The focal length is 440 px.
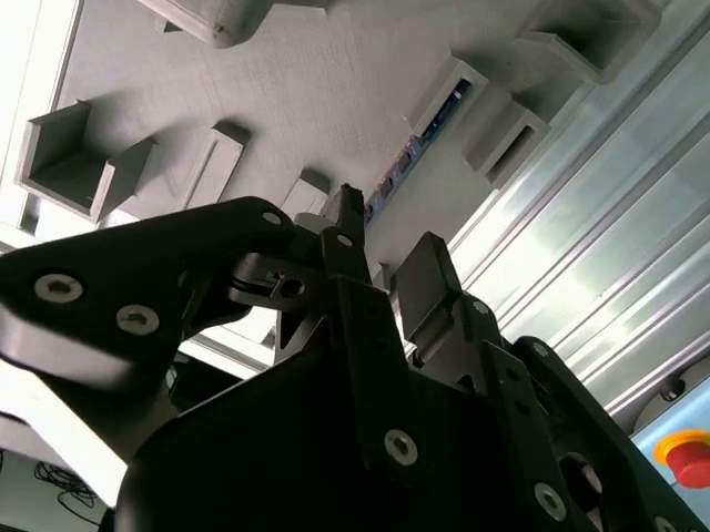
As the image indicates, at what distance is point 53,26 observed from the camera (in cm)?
19.9

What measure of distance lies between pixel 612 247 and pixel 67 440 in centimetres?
27.2

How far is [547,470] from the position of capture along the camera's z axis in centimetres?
7.2

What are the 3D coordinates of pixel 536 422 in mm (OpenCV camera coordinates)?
(34, 30, 82)

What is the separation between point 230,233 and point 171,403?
0.131ft

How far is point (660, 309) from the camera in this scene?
274 millimetres

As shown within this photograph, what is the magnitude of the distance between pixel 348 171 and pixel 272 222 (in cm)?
12.6

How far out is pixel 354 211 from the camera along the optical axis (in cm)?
13.6

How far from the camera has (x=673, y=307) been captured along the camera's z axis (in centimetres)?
27.3

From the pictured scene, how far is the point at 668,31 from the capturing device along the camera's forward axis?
0.197m

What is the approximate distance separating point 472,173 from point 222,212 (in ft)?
0.518

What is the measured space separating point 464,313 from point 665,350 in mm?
254

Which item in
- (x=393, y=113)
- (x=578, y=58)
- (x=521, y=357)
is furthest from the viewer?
(x=393, y=113)

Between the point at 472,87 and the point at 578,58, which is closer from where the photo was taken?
the point at 578,58

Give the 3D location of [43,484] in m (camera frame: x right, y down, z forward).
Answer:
(-1.136, 0.813, 1.593)

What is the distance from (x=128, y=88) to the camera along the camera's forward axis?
20.7 cm

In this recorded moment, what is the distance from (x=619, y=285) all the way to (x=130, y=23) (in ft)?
0.973

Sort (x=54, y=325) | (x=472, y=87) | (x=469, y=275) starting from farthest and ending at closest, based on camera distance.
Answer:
1. (x=469, y=275)
2. (x=472, y=87)
3. (x=54, y=325)

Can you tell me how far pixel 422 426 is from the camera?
2.75 inches

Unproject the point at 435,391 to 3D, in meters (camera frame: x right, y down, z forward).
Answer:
(0.016, 0.025, 0.086)

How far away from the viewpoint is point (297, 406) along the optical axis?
0.229ft

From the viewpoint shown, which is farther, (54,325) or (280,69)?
(280,69)
